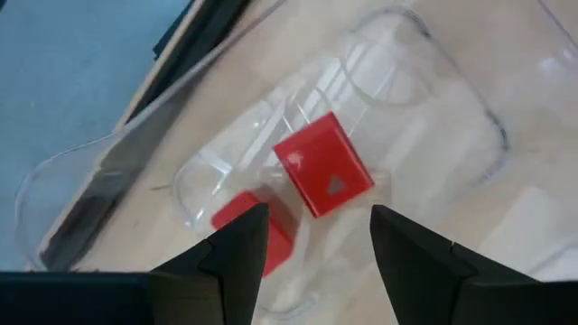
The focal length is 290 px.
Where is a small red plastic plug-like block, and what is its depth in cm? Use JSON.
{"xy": [318, 156], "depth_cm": 18.5}
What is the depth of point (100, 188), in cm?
22.5
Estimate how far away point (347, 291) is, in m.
0.22
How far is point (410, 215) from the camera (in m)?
0.21
